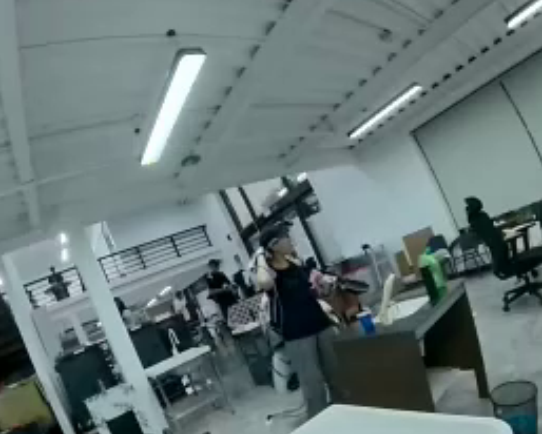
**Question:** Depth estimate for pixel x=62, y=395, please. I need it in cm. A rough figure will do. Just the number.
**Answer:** 252

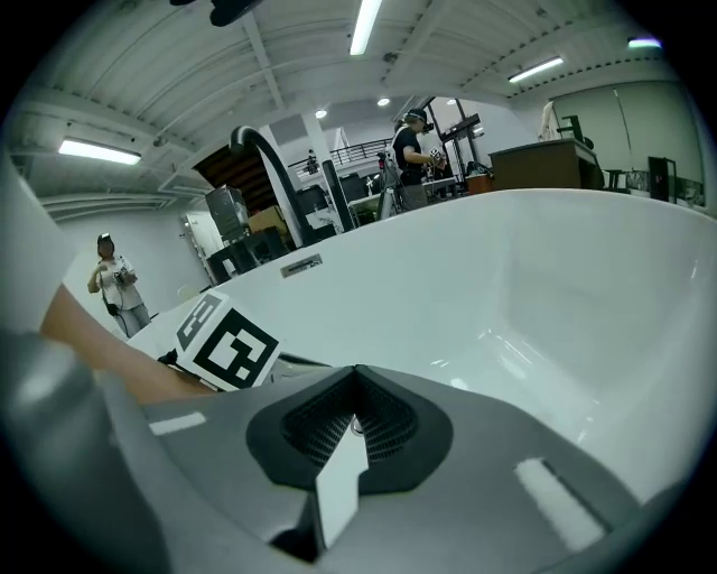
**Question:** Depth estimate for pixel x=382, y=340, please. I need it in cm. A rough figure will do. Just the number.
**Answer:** 49

